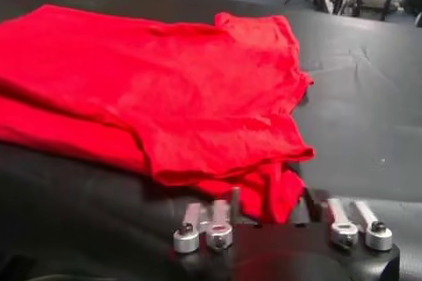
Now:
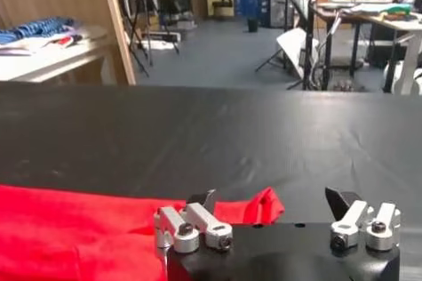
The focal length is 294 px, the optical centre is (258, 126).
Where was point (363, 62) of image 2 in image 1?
[398, 6]
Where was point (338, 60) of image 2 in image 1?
[373, 1]
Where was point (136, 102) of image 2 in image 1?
[187, 6]
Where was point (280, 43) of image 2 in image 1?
out of view
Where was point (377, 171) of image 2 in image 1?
[373, 75]
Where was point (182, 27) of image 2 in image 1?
out of view
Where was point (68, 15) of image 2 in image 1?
out of view
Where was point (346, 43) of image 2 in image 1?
out of view
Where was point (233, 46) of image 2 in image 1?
out of view
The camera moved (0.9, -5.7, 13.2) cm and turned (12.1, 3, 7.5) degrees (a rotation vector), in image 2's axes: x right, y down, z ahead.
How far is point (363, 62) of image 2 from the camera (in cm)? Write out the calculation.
Same point in image 1: (398, 6)
Lens distortion: small
Without the rotation = (398, 6) rotated by (-12.1, -3, -7.5) degrees = (360, 61)
Disparity in x = 360 − 363 = -3 px, too small to triangulate
Depth by eye ≈ 359.0 cm
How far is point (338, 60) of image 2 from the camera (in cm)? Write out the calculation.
Same point in image 1: (373, 1)
Lens distortion: small
Without the rotation = (373, 1) rotated by (-12.1, -3, -7.5) degrees = (337, 59)
Disparity in x = 337 − 338 = -1 px, too small to triangulate
Depth by eye ≈ 359.0 cm
